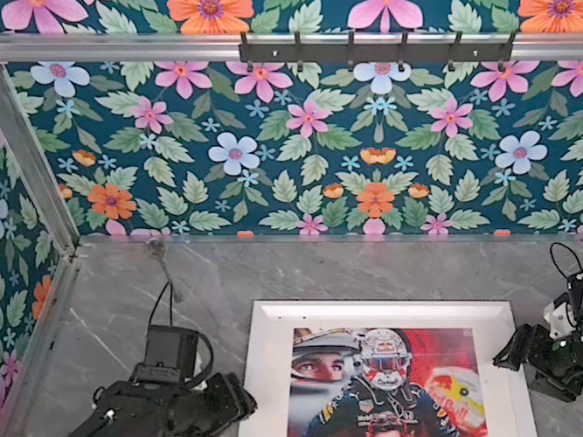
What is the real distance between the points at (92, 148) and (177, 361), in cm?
54.1
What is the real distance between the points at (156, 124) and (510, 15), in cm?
58.6
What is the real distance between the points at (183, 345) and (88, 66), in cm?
50.9
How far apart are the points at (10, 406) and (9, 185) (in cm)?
36.8
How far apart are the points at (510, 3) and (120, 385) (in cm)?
73.9
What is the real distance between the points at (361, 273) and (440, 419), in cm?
32.4
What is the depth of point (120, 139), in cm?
108.8
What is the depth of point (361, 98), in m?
1.036
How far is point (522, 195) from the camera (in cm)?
118.9
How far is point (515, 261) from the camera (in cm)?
119.9
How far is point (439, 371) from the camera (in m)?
1.030
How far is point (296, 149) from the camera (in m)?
1.110
